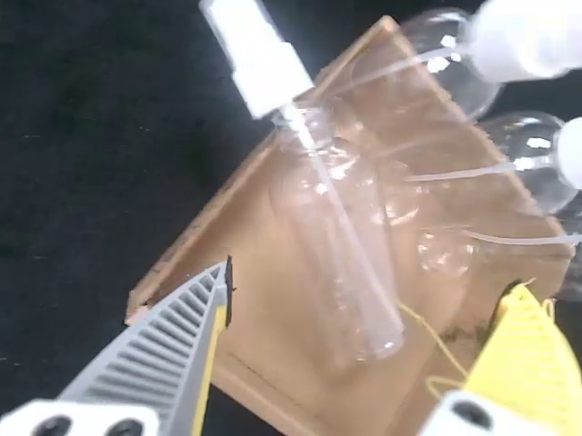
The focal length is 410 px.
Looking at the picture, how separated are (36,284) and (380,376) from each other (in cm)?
16.7

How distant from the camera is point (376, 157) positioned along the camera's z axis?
218 millimetres

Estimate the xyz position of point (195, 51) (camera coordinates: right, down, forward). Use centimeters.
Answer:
(-4.1, -7.7, 19.7)

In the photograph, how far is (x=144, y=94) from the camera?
18.8 centimetres

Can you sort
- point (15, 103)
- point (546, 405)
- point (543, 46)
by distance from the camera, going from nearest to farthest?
point (546, 405) < point (543, 46) < point (15, 103)

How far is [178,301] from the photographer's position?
107mm

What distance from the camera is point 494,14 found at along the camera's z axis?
0.122 metres

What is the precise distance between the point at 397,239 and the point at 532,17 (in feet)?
0.431

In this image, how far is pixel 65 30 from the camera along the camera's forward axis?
180mm

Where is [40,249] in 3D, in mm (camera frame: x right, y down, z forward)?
(-99, 15, 171)

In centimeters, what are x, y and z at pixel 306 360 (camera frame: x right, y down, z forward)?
(1.2, 7.2, 20.2)

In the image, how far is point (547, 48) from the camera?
112mm

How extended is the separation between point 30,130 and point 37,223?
0.129 feet

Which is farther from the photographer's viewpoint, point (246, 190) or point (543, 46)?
point (246, 190)

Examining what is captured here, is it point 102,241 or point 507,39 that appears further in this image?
point 102,241

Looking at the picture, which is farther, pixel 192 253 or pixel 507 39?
pixel 192 253

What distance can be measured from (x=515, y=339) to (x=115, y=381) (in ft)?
0.296

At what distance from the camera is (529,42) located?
11.4 cm

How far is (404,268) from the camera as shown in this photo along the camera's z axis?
22.5cm

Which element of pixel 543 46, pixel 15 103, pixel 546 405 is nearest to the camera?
pixel 546 405

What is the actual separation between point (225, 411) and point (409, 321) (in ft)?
0.347

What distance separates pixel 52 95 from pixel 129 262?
7.8 cm

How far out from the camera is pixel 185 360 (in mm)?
92
